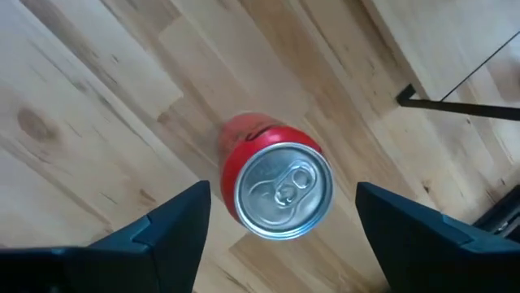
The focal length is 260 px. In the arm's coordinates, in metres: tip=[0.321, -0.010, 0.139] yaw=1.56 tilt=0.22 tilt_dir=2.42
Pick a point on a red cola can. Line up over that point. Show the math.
Red cola can: at (276, 183)
Spot straight below the gripper: (277, 172)
Offset right in the picture ≈ -0.001 m
Offset up in the picture ≈ -0.006 m
Picture right, in the arm's axes = (cos(yaw), sin(yaw)) = (cos(1.56), sin(1.56)) = (0.011, 1.000)
Picture up, in the arm's axes = (-sin(yaw), cos(yaw)) = (-1.000, 0.011)
Move = offset right × picture right + offset up × picture up = -0.001 × (0.011, 1.000) + (-0.006) × (-1.000, 0.011) = (0.006, -0.001) m
New position = tip + move = (0.321, -0.010) + (0.006, -0.001) = (0.327, -0.011) m
Length of the move = √(0.006² + (-0.001)²) = 0.006 m
Already lined up (within 0.02 m)? 0.006 < 0.02, so yes
